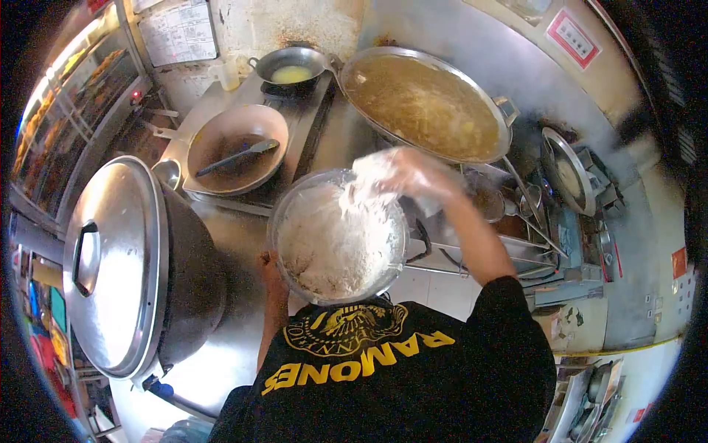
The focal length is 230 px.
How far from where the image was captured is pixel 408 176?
1.097 feet

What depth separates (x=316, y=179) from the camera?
0.63 meters

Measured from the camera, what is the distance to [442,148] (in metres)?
0.54

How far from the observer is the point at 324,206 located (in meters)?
0.70

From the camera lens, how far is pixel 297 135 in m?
0.70

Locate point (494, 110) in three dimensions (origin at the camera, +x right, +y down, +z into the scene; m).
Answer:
(0.505, -0.396, 0.649)

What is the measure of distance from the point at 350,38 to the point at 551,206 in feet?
4.03

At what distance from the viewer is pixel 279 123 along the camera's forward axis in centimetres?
59.3

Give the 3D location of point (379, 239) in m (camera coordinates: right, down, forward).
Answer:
(0.071, 0.066, 0.710)

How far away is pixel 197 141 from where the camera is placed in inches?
19.98

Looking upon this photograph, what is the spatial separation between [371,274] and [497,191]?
0.65 m

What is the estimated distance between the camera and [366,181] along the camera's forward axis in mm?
384

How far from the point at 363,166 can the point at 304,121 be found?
0.47 metres

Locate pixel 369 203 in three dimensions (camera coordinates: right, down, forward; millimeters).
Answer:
(23, -27, 401)

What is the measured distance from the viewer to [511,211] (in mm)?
822
